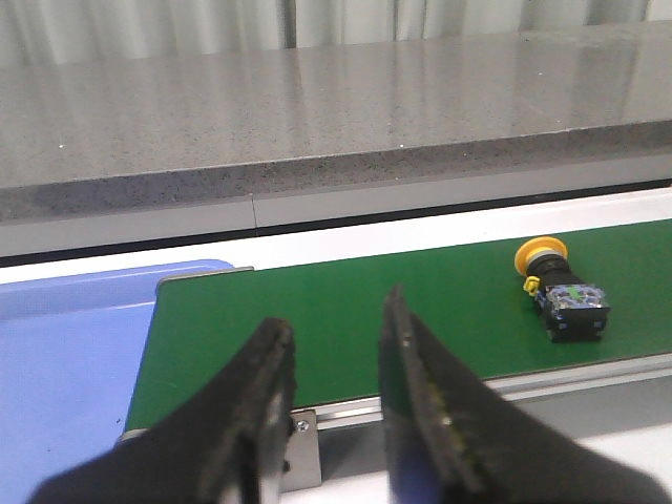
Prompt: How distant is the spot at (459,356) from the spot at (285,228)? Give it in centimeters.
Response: 31.4 centimeters.

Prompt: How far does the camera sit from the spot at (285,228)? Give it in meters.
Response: 0.603 meters.

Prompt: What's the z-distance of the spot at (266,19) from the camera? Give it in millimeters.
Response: 1039 millimeters.

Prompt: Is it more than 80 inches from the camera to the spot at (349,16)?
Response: Nope.

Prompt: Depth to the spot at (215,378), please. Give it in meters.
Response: 0.084 meters.

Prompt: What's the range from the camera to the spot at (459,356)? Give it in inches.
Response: 13.1 inches.

